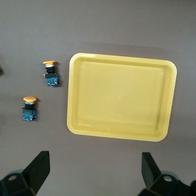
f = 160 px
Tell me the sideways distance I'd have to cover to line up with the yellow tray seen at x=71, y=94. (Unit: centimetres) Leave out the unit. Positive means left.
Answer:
10.4
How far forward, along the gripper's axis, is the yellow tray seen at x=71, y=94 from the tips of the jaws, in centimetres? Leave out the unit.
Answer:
35.2
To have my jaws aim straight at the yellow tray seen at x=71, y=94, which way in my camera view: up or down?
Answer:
up
